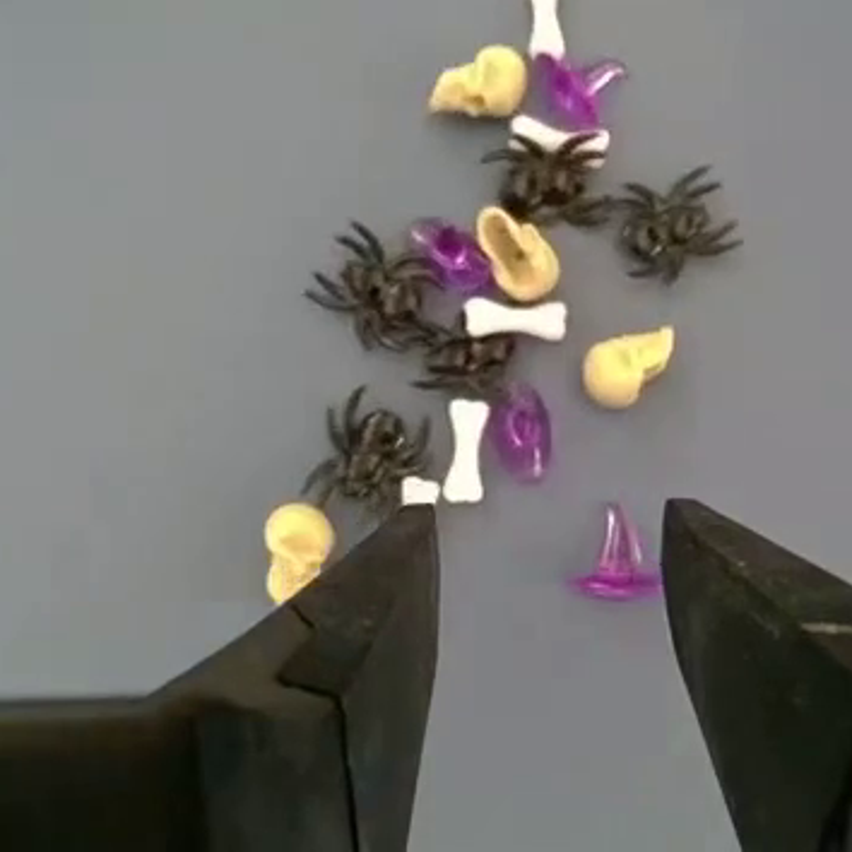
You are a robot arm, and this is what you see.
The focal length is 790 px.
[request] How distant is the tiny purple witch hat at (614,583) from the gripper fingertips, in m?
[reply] Around 0.080 metres.
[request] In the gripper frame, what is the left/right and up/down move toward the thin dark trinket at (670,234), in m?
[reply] 0.039 metres to the right, 0.031 metres up.
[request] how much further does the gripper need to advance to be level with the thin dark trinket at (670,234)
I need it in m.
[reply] Around 0.104 metres.
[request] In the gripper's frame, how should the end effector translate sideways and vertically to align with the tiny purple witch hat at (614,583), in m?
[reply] 0.023 metres to the right, 0.044 metres down.
